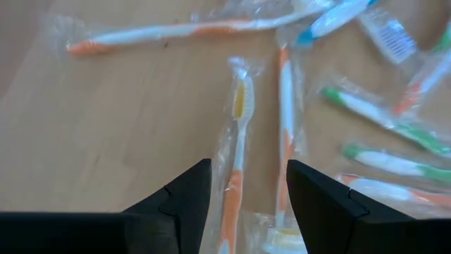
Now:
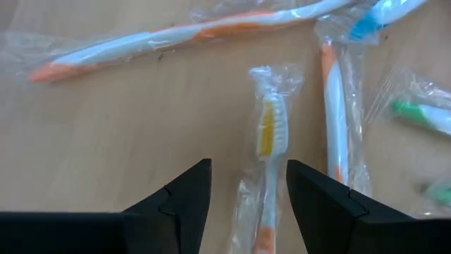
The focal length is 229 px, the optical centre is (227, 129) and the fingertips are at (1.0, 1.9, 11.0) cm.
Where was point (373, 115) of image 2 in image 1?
[310, 96]
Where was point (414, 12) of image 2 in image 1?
[337, 31]
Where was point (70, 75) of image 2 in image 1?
[99, 51]
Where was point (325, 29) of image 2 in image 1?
[281, 37]
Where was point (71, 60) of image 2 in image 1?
[104, 40]
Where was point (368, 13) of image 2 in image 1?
[308, 28]
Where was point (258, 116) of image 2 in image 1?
[233, 89]
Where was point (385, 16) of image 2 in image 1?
[318, 32]
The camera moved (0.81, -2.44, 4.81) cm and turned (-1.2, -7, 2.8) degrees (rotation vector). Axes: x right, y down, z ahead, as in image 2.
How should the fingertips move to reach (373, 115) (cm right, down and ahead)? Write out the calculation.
Same point in image 1: (310, 96)
Lens distortion: small
Corrected for the turn = (310, 96) rotated by (1.2, 7, -2.8) degrees = (342, 84)
Shift in x = 342 - 373 = -31 px
Pixels from centre = 342 - 227 = 115 px
Depth = (focal length * move right - pixels from centre * move ahead) / shift = (229 * 0.81 - 115 * 4.81) / (-31) = (185.49 - 553.15) / (-31) = -367.66 / (-31) = 11.9 cm
Right of the camera = (x - centre x) * depth / focal length = (373 - 227) * 11.9 / 229 = 7.6 cm
Down from the camera = (y - centre y) * depth / focal length = (115 - 129) * 11.9 / 229 = -0.7 cm
From the fingertips = (right, down, depth) - fingertips = (7.6, -0.7, 11.9) - (1.0, 1.9, 11.0) = (6.6, -2.6, 0.9) cm
Between the fingers? no
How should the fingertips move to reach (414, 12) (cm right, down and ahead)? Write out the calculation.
Same point in image 1: (337, 31)
Lens distortion: small
Corrected for the turn = (337, 31) rotated by (1.2, 7, -2.8) degrees = (369, 12)
Shift in x = 369 - 414 = -45 px
Pixels from centre = 369 - 227 = 142 px
Depth = (focal length * move right - pixels from centre * move ahead) / shift = (229 * 0.81 - 142 * 4.81) / (-45) = (185.49 - 683.02) / (-45) = -497.53 / (-45) = 11.1 cm
Right of the camera = (x - centre x) * depth / focal length = (414 - 227) * 11.1 / 229 = 9.1 cm
Down from the camera = (y - centre y) * depth / focal length = (12 - 129) * 11.1 / 229 = -5.7 cm
From the fingertips = (right, down, depth) - fingertips = (9.1, -5.7, 11.1) - (1.0, 1.9, 11.0) = (8.1, -7.6, 0.1) cm
Between the fingers? no
